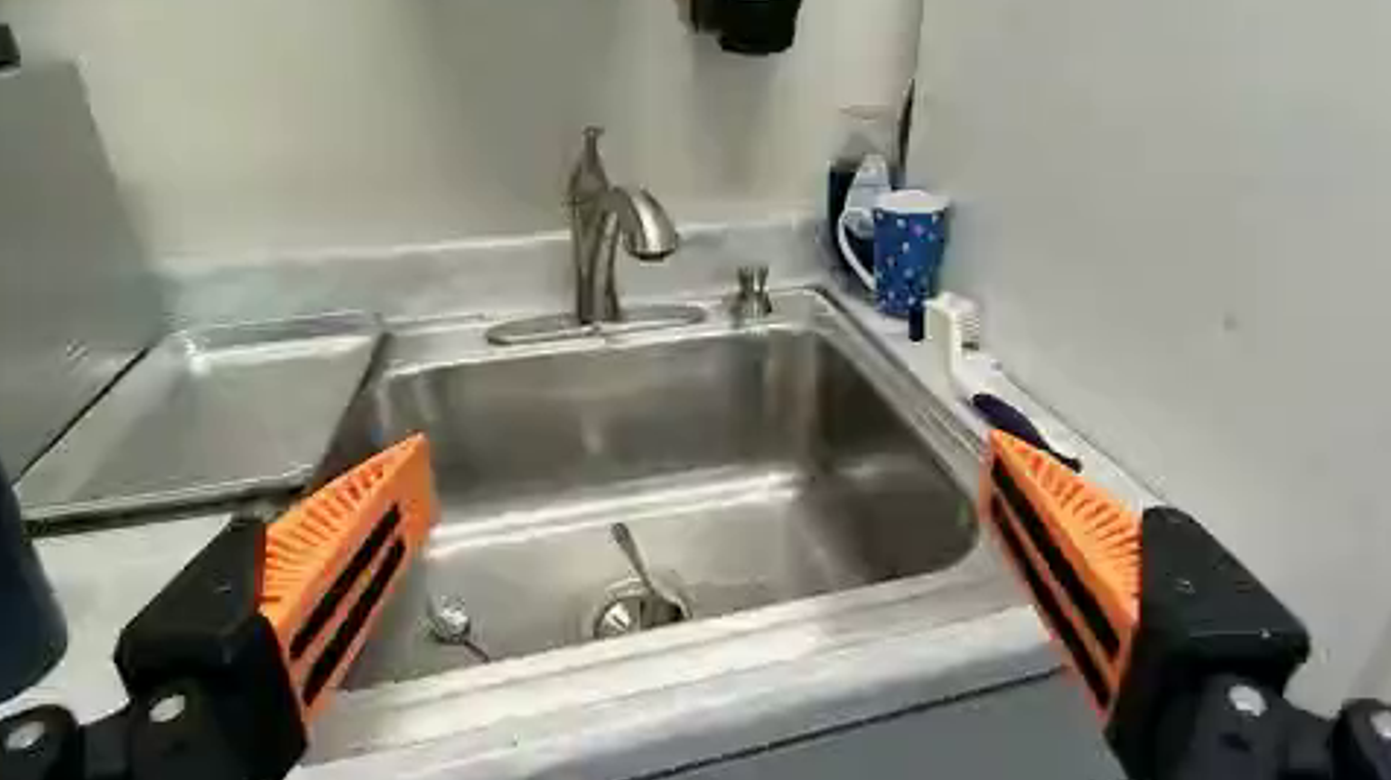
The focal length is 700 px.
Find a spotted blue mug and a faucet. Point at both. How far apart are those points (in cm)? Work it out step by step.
Spotted blue mug: pixel (913, 220), depth ~ 80.5 cm
Faucet: pixel (594, 252), depth ~ 77.9 cm
Difference in the image plane ~ 36.5 cm
Depth difference = 80.5 - 77.9 = 2.6 cm
Straight-line distance = sqrt(difference in the image plane**2 + depth difference**2) = sqrt(36.5**2 + 2.6**2) = 36.6 cm
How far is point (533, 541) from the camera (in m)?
0.804
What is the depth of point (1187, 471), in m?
0.538
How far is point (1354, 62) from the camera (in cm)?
39.6
